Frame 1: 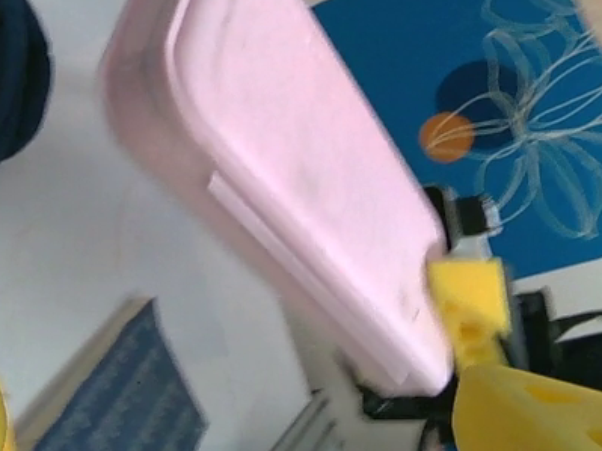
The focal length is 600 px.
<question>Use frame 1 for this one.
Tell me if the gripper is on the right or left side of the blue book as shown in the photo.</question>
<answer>right</answer>
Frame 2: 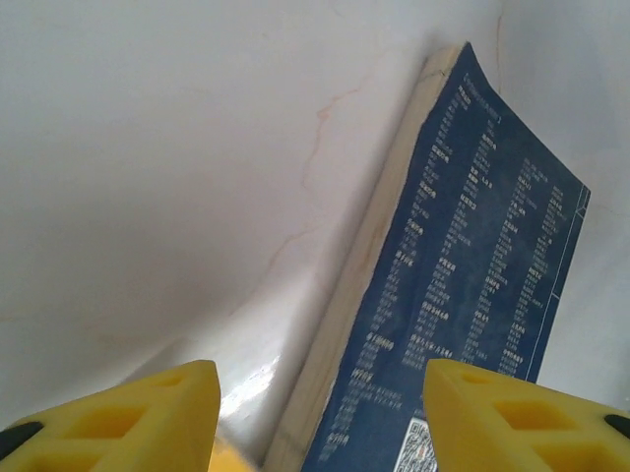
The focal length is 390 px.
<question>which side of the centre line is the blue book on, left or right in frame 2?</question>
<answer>right</answer>
